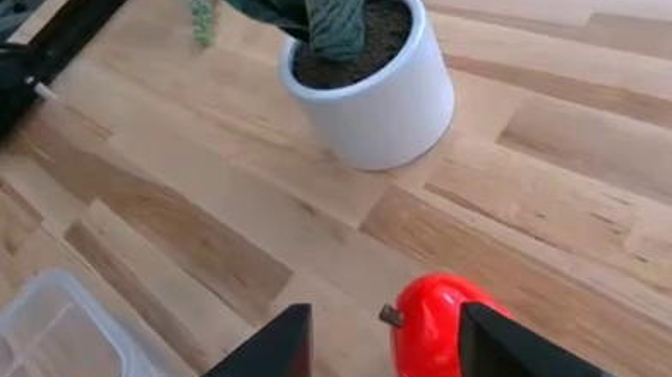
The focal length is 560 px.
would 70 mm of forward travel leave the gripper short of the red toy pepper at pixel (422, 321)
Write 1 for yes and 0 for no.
1
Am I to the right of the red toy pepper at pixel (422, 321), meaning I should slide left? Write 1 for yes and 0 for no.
0
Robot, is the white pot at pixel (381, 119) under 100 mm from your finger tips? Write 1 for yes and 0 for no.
0
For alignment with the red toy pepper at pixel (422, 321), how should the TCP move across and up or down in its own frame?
right 27 mm / down 69 mm
